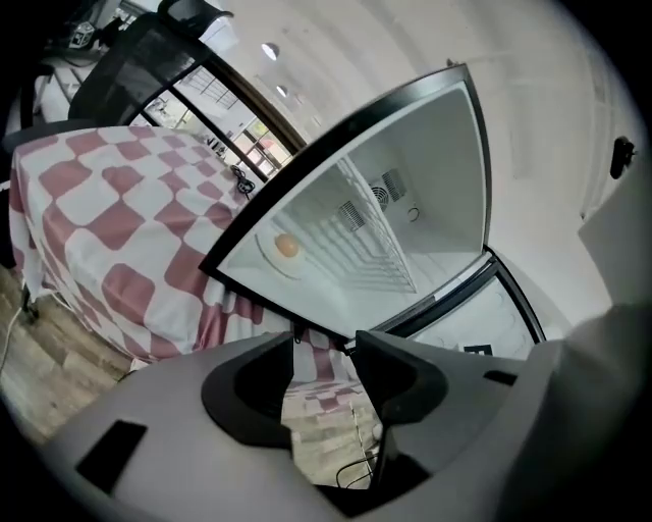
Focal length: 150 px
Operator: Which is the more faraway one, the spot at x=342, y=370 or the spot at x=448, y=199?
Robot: the spot at x=342, y=370
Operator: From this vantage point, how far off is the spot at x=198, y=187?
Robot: approx. 11.2 inches
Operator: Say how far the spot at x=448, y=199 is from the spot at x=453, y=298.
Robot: approx. 8.8 inches
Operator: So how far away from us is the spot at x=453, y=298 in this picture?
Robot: approx. 11.1 inches
